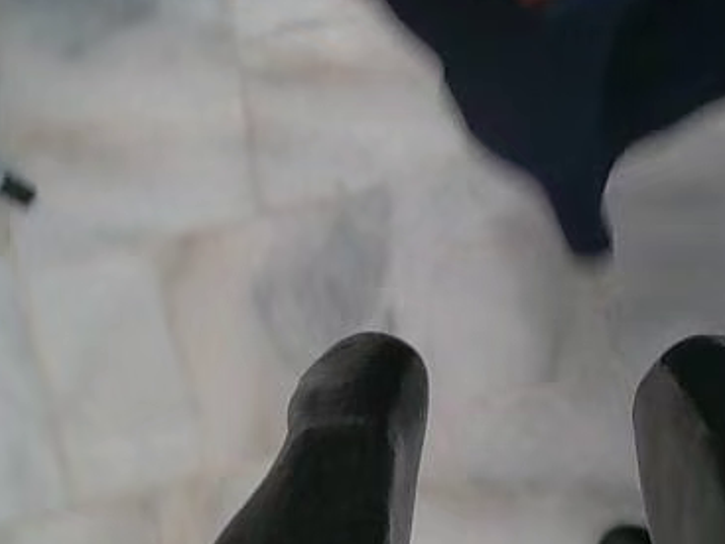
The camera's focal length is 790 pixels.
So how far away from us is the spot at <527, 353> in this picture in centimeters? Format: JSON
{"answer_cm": 74.1}

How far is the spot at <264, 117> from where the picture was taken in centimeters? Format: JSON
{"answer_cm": 87.8}

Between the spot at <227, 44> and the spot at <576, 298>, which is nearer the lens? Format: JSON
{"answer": "spot at <576, 298>"}

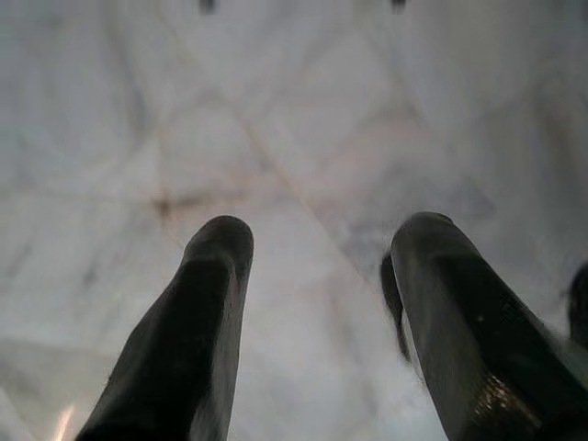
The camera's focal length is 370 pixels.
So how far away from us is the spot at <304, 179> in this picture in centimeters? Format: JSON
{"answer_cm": 64.7}

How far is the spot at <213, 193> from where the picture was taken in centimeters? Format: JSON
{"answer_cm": 67.0}

